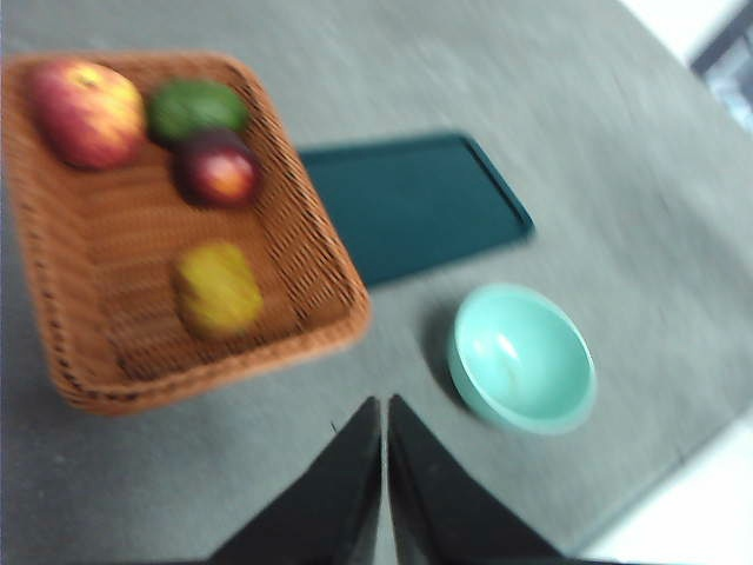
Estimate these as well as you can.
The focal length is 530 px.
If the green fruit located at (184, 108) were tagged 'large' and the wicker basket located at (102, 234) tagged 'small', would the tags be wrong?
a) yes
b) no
a

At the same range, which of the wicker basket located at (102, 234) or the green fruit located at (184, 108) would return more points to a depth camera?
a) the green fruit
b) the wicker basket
b

